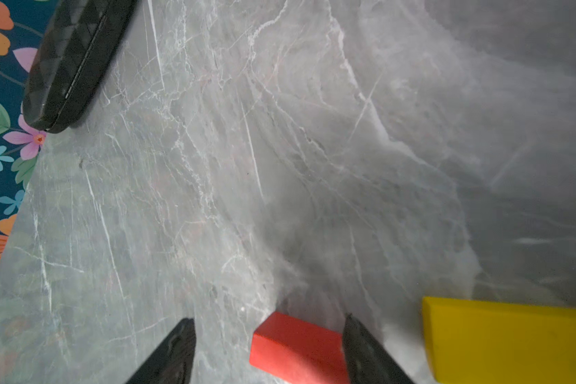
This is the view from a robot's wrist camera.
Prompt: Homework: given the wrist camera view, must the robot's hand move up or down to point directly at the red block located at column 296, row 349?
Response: down

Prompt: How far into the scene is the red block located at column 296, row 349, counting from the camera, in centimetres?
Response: 10.8 cm

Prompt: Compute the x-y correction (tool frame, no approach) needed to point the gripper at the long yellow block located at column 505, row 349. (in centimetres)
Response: 9.6 cm to the right, 0.1 cm down

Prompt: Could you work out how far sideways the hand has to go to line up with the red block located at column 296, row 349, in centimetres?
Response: 1.6 cm to the right

